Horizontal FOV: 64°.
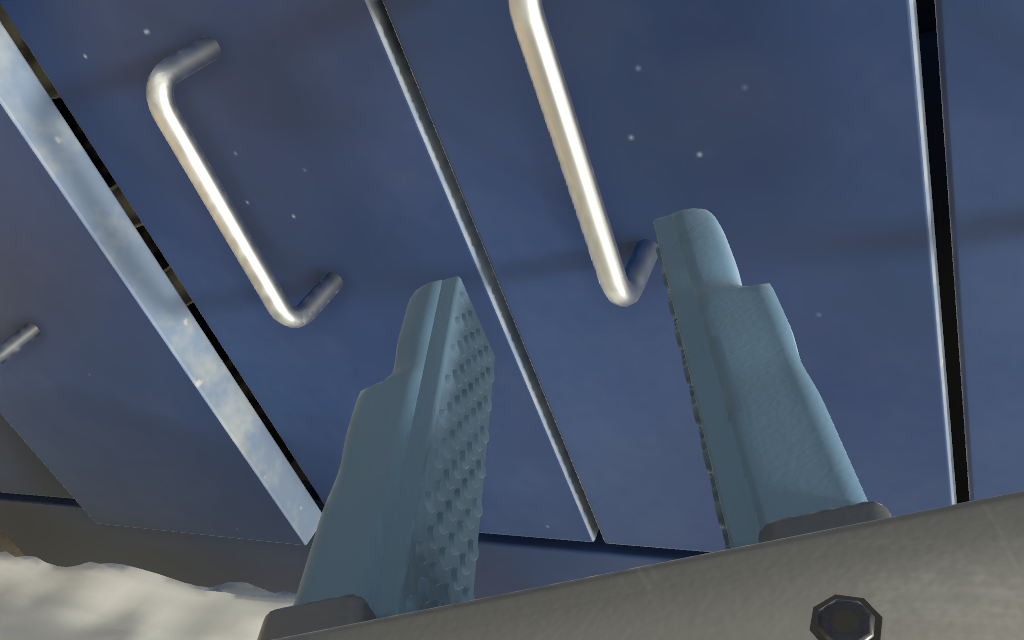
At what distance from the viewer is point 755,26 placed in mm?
189

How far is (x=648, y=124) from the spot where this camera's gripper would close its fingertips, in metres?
0.079

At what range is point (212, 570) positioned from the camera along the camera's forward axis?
0.488 meters

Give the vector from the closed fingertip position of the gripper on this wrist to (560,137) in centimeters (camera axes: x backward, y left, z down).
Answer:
(-3.5, 0.0, -3.6)

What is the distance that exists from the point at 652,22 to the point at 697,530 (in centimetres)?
18.7

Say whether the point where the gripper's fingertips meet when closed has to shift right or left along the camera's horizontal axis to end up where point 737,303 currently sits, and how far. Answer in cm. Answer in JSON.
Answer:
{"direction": "right", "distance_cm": 2.1}

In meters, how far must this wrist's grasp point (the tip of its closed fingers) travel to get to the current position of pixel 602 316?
0.107

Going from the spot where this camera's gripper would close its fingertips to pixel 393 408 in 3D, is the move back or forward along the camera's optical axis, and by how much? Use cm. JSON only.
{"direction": "back", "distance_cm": 3.2}

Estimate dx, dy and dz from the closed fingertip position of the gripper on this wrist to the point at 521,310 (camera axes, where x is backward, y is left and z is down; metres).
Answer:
(-0.116, 0.008, 0.002)

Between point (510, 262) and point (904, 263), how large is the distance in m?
0.112

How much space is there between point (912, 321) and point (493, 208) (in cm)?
12.1

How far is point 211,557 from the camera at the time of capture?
477 millimetres

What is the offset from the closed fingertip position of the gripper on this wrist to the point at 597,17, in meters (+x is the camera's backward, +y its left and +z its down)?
(-0.048, -0.010, -0.069)

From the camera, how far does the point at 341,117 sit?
0.816 ft

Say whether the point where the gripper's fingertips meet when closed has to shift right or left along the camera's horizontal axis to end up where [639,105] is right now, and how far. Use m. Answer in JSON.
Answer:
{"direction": "right", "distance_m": 0.022}

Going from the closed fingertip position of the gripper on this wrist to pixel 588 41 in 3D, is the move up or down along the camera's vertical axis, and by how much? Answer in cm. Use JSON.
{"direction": "up", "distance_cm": 6.4}

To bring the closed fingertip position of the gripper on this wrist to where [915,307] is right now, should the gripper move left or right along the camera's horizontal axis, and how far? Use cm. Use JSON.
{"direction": "right", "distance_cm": 9.6}

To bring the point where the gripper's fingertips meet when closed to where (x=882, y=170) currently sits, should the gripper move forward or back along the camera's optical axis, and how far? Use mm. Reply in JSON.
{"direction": "forward", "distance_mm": 45}

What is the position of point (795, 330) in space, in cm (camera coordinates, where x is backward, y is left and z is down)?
(-23.6, -8.1, 0.3)

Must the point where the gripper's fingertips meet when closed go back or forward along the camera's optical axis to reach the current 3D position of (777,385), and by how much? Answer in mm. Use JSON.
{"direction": "back", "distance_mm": 55}
